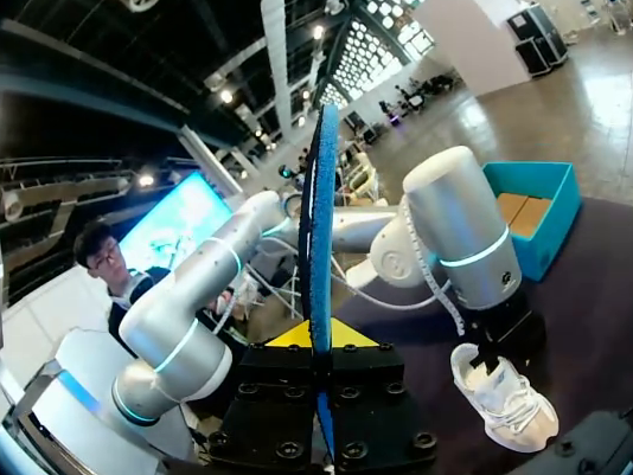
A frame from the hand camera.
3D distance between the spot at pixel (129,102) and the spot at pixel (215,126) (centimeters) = 327
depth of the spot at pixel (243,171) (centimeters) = 740
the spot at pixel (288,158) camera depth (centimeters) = 743
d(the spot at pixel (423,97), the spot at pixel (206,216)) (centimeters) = 758
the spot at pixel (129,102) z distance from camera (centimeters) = 375
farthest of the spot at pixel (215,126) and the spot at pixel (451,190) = spot at pixel (215,126)
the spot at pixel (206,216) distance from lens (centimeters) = 176
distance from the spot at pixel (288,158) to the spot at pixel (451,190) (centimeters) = 766
